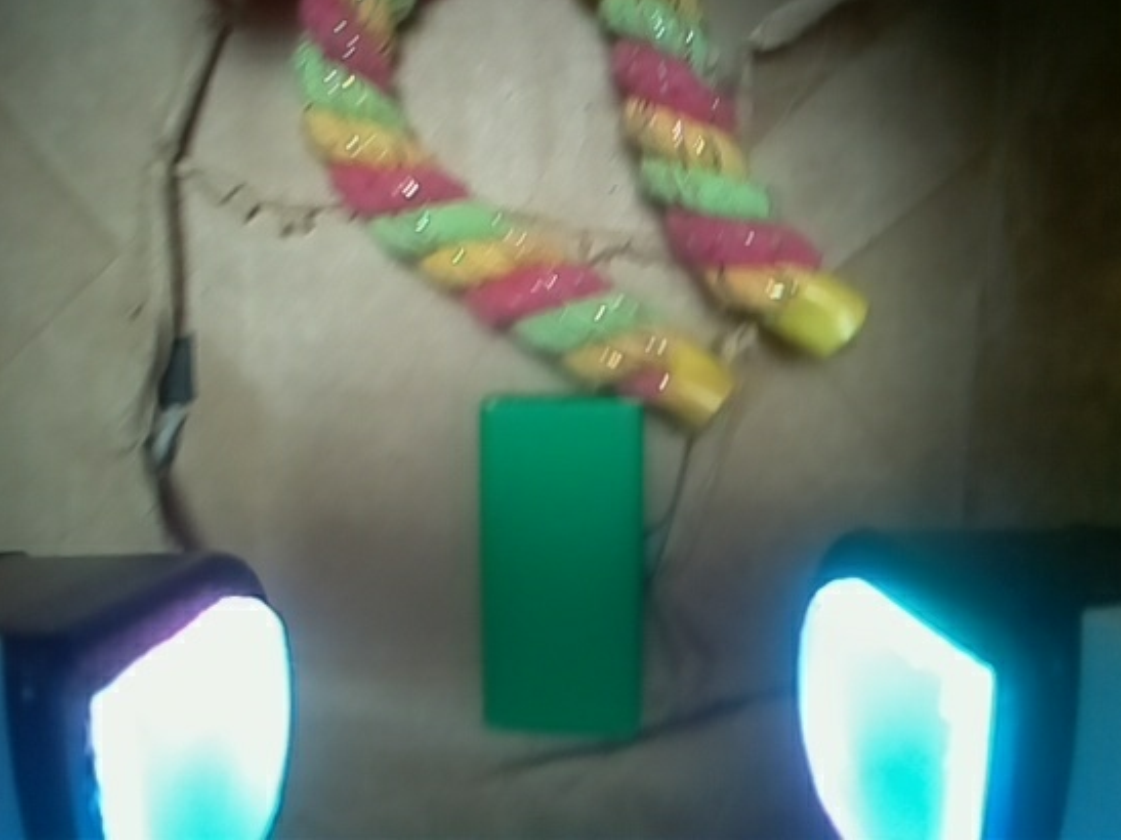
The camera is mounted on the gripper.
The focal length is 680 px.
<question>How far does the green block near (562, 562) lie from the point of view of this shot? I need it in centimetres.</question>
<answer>11.9cm.</answer>
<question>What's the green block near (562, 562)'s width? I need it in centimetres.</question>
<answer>2.9cm.</answer>
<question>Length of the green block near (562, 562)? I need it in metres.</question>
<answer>0.061m.</answer>
